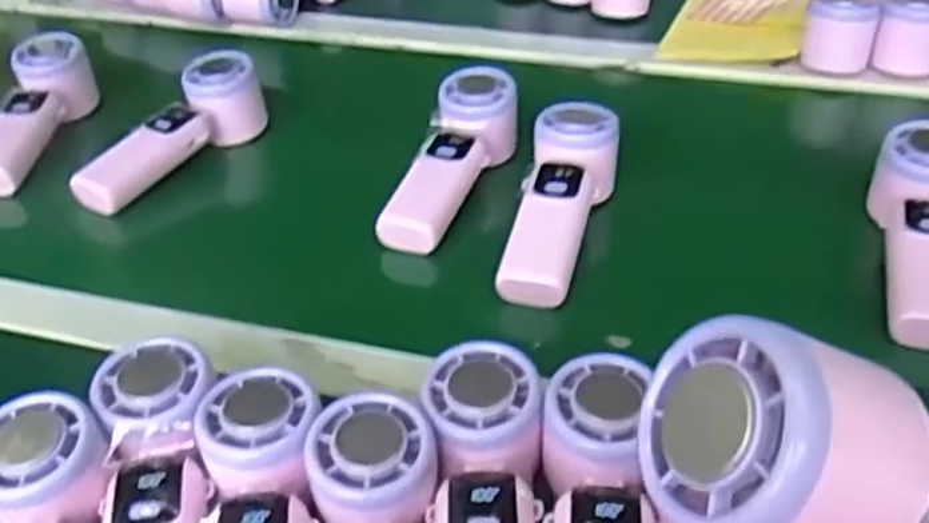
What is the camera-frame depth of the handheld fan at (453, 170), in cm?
65.0
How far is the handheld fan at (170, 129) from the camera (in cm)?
68.5
